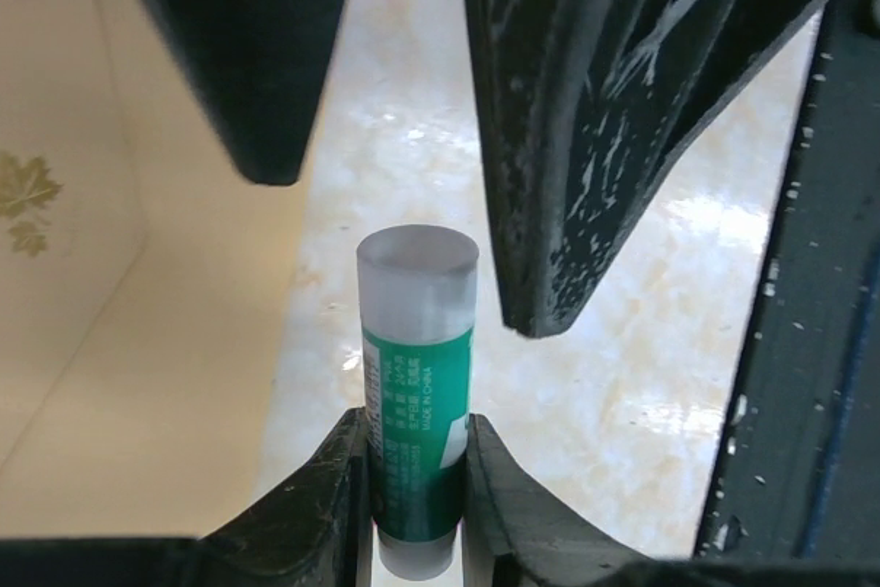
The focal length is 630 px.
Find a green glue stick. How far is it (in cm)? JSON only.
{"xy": [417, 258], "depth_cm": 9.8}
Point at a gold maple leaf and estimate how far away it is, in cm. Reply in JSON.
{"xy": [22, 188], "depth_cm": 20.1}
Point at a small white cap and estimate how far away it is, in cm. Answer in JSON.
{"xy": [417, 561], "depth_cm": 12.8}
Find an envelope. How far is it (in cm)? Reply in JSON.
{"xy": [117, 254], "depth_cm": 21.2}
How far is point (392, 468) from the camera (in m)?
0.115
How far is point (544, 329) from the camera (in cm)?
8.1
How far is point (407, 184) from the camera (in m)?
0.241
